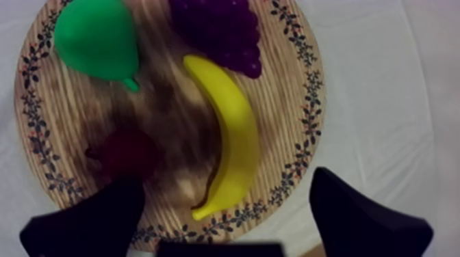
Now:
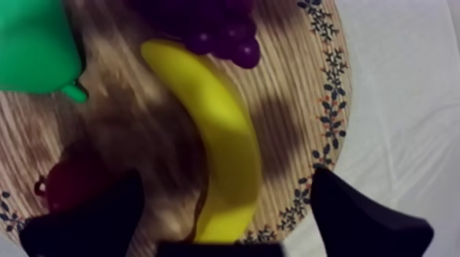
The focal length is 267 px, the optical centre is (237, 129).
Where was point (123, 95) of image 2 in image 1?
[165, 91]
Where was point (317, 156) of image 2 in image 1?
[299, 148]
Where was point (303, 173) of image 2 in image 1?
[288, 160]
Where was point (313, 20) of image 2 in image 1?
[298, 50]
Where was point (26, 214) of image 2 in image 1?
[70, 175]
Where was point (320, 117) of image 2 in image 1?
[302, 120]
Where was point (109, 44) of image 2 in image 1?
[158, 55]
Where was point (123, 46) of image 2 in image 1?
[168, 57]
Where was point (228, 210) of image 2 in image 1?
[234, 175]
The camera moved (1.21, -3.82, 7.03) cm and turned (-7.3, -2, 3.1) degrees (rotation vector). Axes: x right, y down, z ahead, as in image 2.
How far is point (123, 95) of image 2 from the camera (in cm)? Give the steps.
Same point in image 1: (165, 91)
Lens distortion: too large to triangulate
Estimated depth ≈ 15.3 cm
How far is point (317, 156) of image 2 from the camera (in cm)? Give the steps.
Same point in image 1: (299, 148)
Lens distortion: small
Without the rotation = (299, 148) rotated by (7.3, 2, -3.1) degrees = (309, 110)
Shift in y = 110 − 156 = -46 px
Pixels from centre = 110 − 129 = -19 px
Depth = (focal length × move down − pixels from centre × move ahead) ÷ shift = (267 × (-3.82) − (-19) × 7.03) ÷ (-46) = (-1019.94 − (-133.57)) ÷ (-46) = -886.37 ÷ (-46) = 19.3 cm
